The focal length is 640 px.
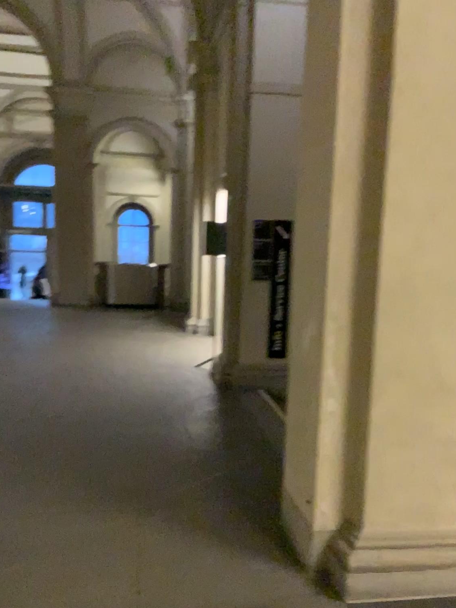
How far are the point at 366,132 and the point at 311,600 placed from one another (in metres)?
2.07

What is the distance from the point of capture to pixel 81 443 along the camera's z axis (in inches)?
190

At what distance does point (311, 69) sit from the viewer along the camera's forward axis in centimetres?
311

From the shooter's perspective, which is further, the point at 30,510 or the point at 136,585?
the point at 30,510

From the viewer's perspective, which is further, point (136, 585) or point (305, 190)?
point (305, 190)

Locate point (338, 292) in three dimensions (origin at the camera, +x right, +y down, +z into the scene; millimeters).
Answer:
(508, -51, 2951)

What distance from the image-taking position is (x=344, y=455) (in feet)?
9.95

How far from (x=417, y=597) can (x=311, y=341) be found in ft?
4.10

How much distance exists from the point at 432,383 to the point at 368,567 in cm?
87

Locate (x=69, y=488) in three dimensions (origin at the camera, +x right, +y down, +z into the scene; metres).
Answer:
(-0.97, 1.14, 3.96)

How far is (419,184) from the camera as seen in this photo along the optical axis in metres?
2.77

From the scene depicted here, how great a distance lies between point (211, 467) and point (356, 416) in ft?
5.69

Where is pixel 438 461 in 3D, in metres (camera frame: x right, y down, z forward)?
(0.96, 0.72, 2.91)

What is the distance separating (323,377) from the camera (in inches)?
119

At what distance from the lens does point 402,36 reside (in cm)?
269

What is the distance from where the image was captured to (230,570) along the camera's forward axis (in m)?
3.03

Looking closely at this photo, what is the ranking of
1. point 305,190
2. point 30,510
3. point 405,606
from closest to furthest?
point 405,606
point 305,190
point 30,510

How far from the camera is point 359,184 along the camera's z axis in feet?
9.44

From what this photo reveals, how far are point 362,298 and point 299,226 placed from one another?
54 cm

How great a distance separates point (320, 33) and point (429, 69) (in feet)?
1.96

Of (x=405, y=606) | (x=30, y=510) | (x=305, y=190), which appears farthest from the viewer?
(x=30, y=510)

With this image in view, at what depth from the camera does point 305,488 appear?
3.20m
